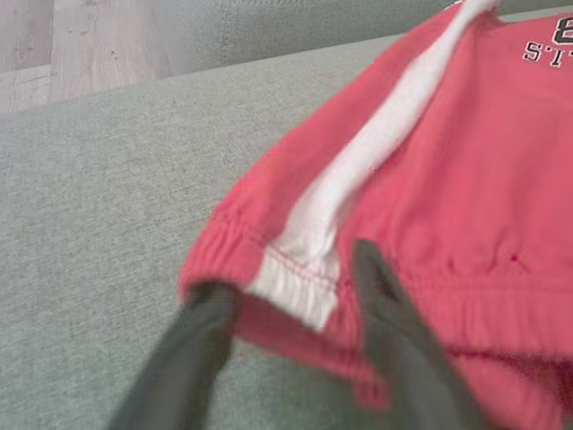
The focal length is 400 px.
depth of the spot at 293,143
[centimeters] 13.7
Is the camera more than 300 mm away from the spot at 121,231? no
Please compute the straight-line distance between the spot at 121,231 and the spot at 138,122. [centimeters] 8.1
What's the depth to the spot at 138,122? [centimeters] 21.4
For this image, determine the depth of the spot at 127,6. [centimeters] 114.6
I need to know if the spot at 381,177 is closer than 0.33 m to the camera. yes
